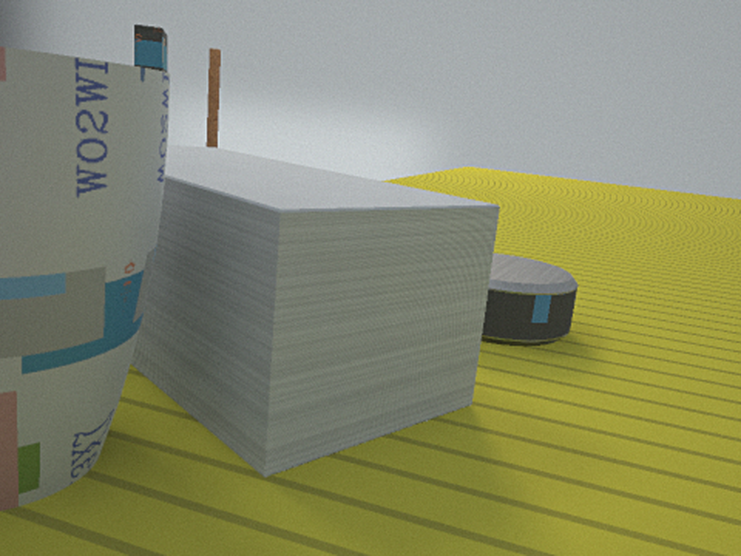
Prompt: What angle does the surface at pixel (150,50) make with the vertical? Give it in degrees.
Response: 0°

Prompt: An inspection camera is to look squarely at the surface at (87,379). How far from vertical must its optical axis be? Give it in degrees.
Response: 78°

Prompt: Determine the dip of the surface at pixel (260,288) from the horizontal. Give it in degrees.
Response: 90°

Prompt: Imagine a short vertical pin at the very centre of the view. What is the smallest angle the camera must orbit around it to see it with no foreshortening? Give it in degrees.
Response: 14°

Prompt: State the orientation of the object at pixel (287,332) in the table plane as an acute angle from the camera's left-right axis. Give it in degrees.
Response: 49°

